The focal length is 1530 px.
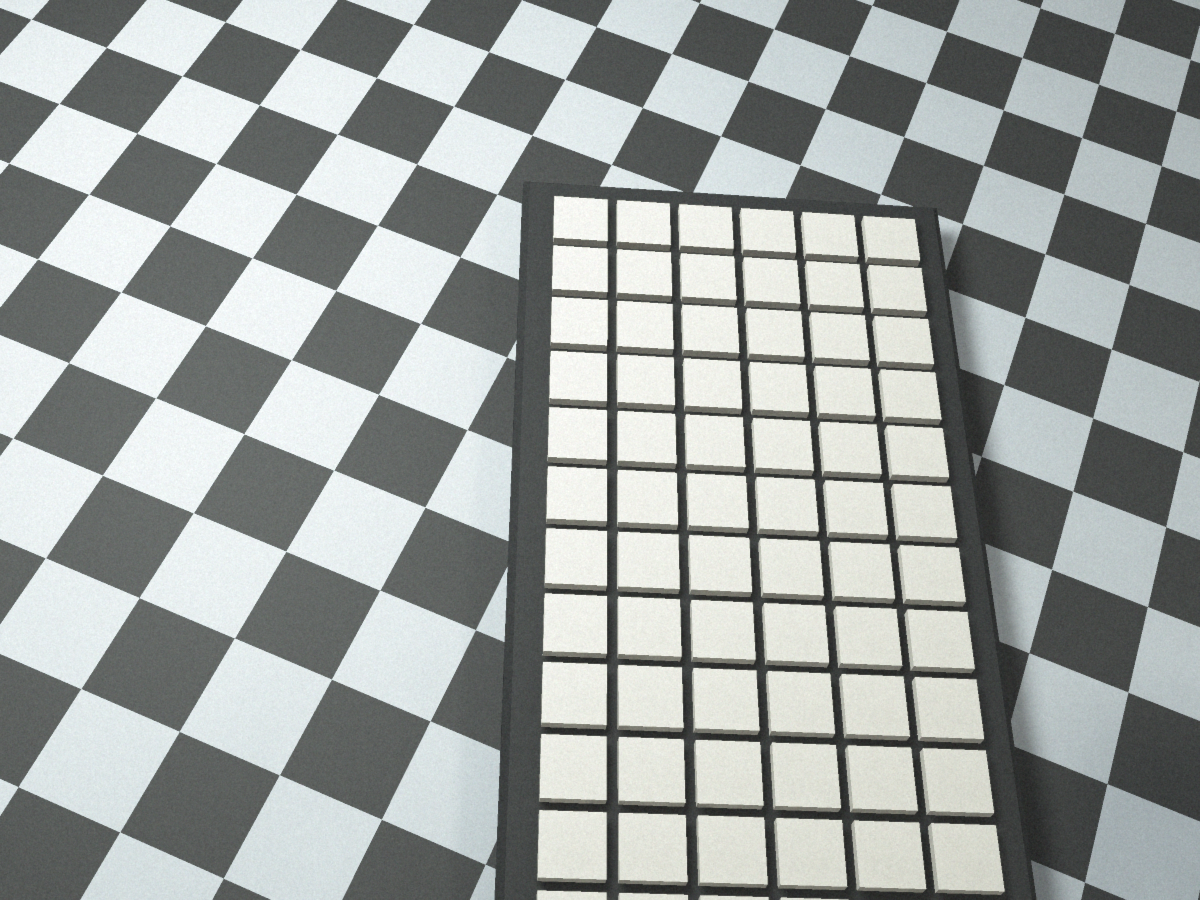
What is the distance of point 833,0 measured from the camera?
54.3 centimetres

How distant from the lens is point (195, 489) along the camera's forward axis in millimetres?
418

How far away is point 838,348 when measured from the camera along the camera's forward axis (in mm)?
442

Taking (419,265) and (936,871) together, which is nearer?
(936,871)

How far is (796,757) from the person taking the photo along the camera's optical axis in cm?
37.6

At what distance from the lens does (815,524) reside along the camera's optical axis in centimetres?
41.1

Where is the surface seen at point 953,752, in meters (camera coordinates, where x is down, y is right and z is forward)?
(0.075, 0.088, 0.380)

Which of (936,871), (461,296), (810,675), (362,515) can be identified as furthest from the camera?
(461,296)

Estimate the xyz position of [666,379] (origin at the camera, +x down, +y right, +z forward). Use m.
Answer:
(-0.020, 0.019, 0.431)

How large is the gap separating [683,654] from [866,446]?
0.083 metres

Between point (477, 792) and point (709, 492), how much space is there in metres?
0.100

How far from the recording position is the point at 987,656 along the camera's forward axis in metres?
0.398

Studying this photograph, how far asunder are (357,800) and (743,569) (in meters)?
0.115

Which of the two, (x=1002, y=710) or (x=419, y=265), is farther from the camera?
(x=419, y=265)

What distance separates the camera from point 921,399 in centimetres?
43.5

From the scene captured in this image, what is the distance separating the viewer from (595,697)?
37.9cm

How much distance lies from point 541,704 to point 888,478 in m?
0.118

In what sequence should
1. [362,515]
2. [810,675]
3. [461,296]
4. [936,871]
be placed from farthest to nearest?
1. [461,296]
2. [362,515]
3. [810,675]
4. [936,871]

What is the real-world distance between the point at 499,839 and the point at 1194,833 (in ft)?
0.588

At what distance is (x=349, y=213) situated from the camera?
473mm

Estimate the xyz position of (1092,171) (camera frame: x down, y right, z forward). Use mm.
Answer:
(-93, 165, 511)

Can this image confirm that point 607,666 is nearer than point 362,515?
Yes

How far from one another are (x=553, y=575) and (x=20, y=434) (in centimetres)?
15.5
